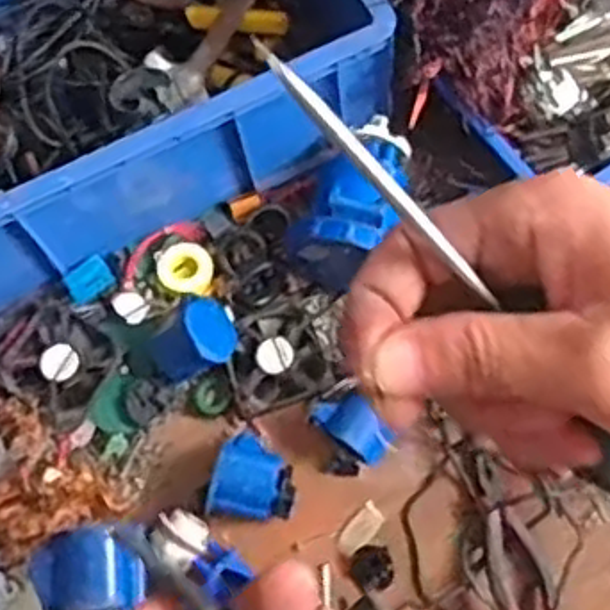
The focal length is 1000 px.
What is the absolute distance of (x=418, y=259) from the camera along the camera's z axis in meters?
0.26

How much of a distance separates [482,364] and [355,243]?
56.2cm

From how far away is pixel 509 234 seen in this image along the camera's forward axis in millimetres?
249

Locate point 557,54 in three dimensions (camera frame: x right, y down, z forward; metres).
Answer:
(0.233, -0.231, 0.886)

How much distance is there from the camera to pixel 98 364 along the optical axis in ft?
2.81

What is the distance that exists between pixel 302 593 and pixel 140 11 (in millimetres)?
792

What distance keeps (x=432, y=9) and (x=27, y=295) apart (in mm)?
425

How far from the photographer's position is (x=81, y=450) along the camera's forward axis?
0.87 meters

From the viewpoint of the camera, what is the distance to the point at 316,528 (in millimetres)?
835

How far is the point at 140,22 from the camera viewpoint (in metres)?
0.93

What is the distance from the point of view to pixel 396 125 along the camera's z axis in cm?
85.4

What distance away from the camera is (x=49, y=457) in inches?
33.51

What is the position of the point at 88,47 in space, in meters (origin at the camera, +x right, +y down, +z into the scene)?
(-0.198, -0.237, 0.906)

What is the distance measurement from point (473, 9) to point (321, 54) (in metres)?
0.14

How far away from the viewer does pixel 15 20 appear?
3.116 feet

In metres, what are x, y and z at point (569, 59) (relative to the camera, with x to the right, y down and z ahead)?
(0.243, -0.225, 0.883)
